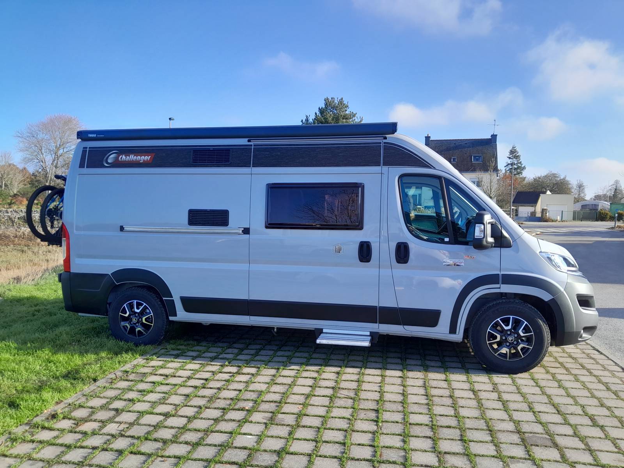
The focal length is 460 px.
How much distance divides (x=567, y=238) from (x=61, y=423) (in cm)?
2614

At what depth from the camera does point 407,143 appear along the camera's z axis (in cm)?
518

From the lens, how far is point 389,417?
154 inches

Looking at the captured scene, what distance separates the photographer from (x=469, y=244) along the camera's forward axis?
16.2ft

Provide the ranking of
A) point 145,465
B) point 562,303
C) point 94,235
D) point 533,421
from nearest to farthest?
point 145,465 → point 533,421 → point 562,303 → point 94,235

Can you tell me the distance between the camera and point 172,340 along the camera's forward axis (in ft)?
19.7

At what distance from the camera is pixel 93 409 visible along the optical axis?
396 centimetres

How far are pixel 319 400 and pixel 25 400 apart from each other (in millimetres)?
2586

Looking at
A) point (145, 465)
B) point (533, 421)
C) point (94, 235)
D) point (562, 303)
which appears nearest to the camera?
point (145, 465)

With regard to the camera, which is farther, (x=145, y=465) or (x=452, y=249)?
(x=452, y=249)

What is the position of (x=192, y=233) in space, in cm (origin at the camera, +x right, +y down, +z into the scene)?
(-145, 0, 555)

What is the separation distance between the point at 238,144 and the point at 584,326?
14.4ft

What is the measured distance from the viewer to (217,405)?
4102 millimetres

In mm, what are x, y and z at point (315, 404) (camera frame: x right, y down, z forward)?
(33, 1534, 4141)

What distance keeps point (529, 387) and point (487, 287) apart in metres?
1.06

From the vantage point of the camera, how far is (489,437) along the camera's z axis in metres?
3.60

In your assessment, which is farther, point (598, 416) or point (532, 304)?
point (532, 304)

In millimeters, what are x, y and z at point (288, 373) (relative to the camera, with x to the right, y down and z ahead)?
(-252, 1483, 4914)

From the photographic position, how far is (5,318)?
23.1 feet

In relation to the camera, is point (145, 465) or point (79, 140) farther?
point (79, 140)

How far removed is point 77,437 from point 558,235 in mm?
29603

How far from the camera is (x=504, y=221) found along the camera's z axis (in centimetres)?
497

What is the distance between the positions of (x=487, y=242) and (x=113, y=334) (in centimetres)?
465
